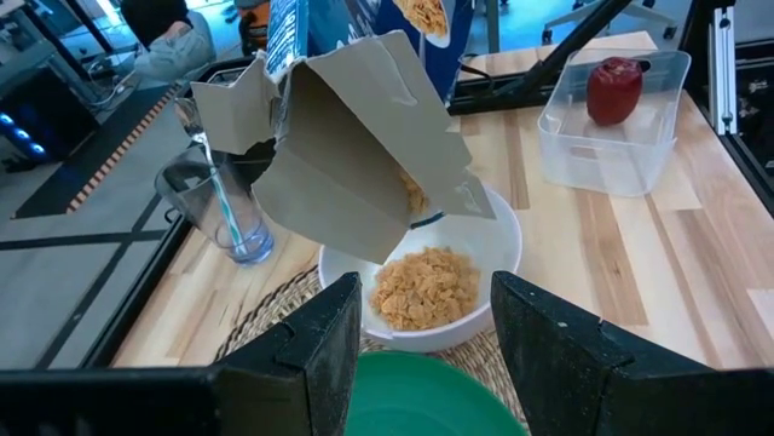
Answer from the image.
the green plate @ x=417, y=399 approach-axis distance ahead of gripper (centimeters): 16.8
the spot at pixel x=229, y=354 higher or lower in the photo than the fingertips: lower
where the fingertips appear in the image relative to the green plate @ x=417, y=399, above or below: above
